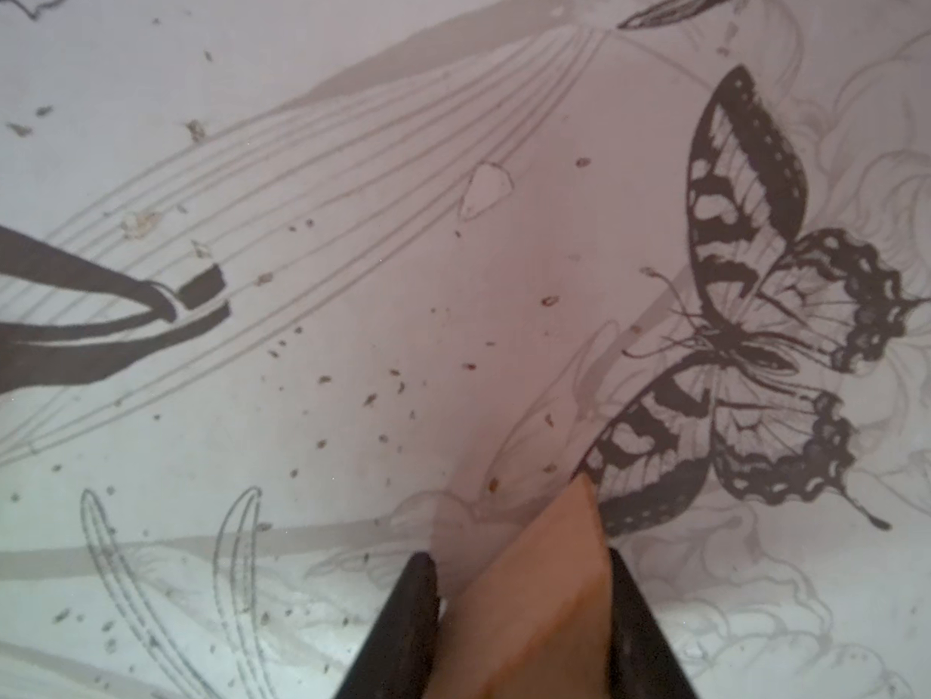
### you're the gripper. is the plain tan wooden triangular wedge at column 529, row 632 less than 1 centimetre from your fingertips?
no

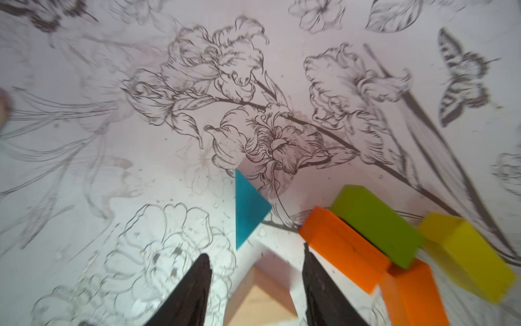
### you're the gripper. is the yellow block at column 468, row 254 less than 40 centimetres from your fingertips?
yes

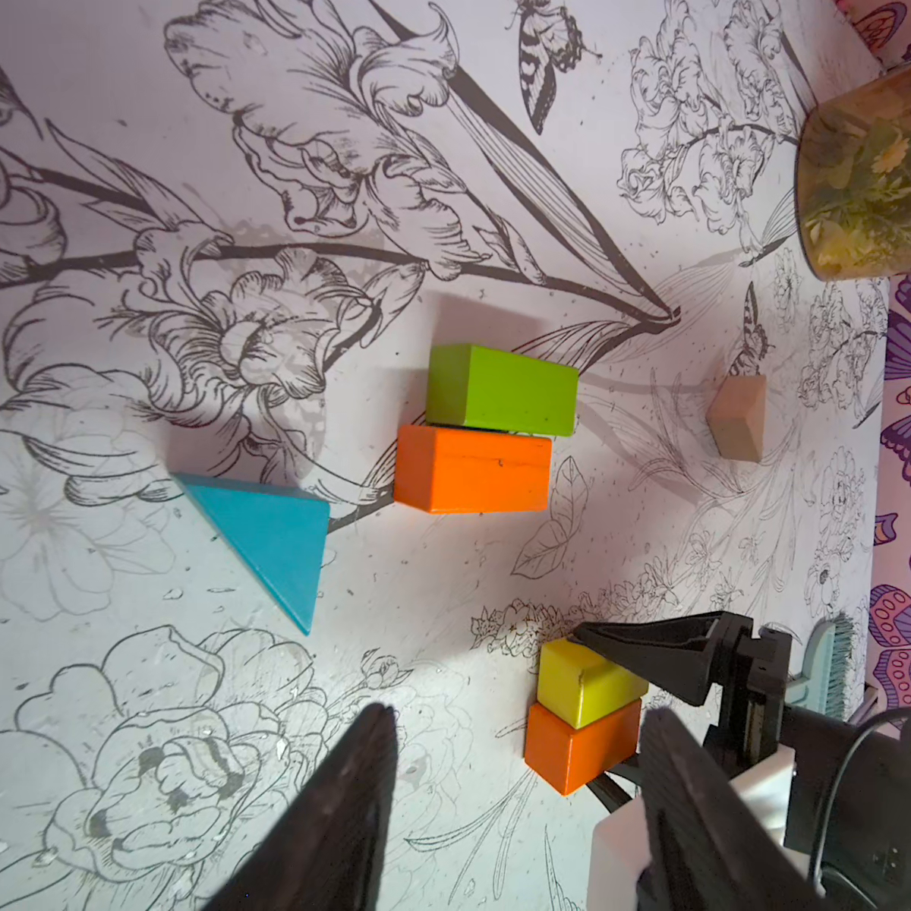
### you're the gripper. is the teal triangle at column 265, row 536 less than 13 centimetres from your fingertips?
yes

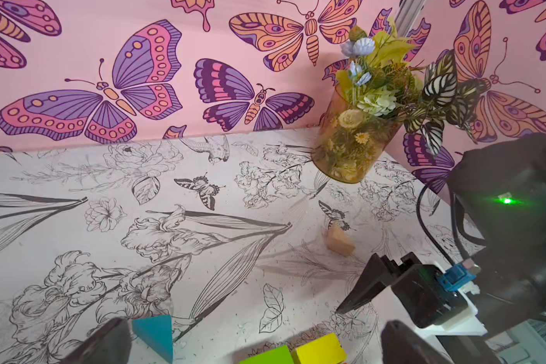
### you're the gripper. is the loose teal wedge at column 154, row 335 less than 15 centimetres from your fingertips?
no

